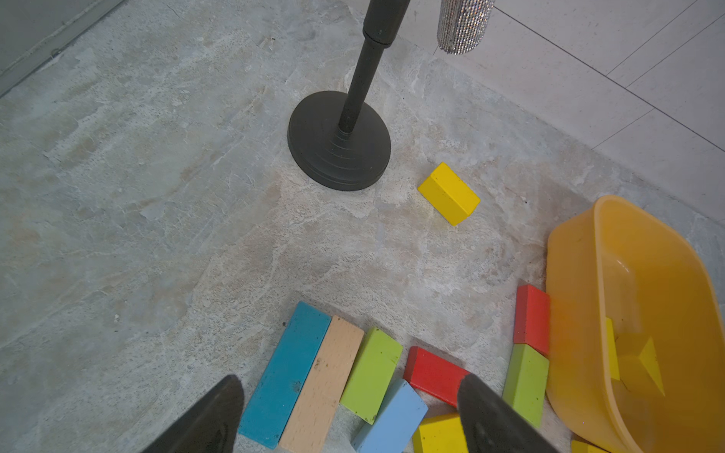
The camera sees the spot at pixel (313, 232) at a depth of 0.234 meters.
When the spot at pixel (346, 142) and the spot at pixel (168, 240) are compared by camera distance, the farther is the spot at pixel (346, 142).
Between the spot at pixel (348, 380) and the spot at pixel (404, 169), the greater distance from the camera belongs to the spot at pixel (404, 169).
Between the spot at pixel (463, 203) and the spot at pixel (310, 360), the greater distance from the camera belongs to the spot at pixel (463, 203).
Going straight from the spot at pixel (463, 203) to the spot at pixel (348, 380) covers 0.189 meters.
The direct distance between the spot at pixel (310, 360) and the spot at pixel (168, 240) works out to 0.140 meters.
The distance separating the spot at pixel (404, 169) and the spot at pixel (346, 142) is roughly 0.076 meters.
